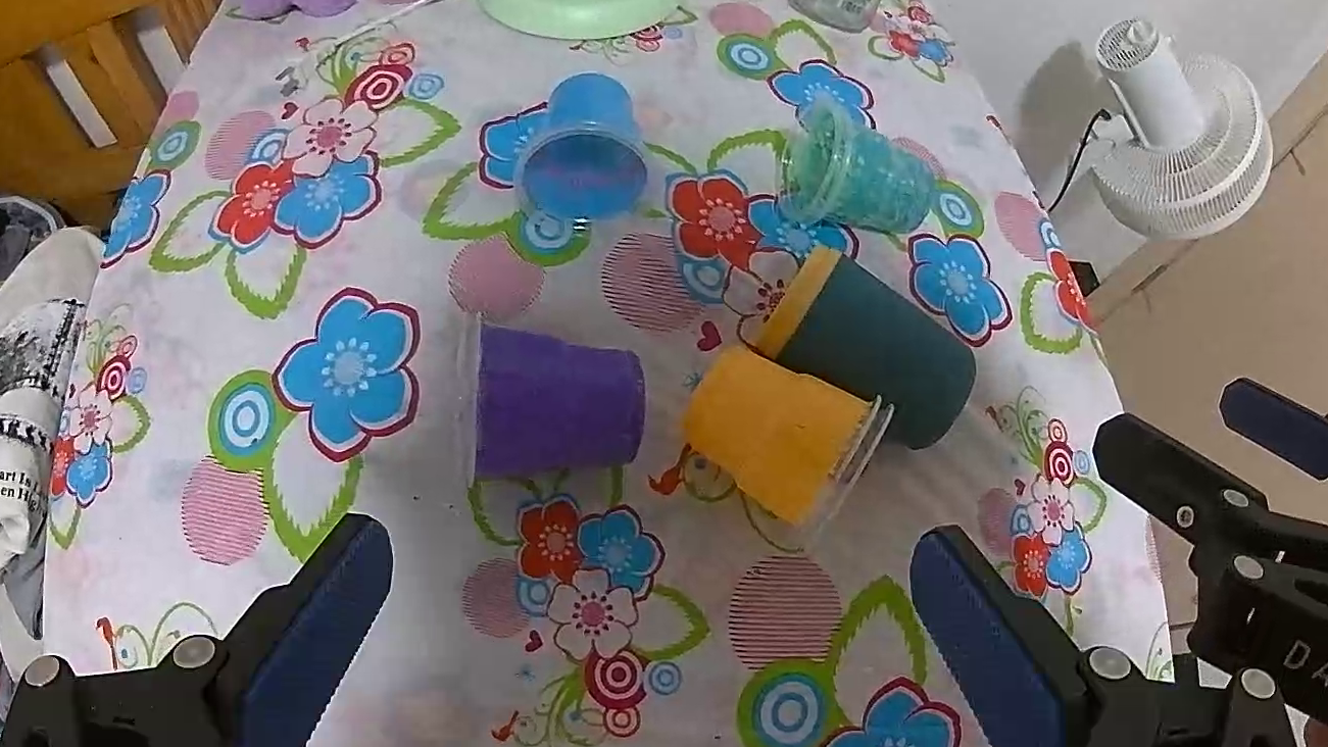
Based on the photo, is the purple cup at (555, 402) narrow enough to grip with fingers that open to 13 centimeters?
yes
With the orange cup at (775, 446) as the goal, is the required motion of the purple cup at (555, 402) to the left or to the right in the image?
right
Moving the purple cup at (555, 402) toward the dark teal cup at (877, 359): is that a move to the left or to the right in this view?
right
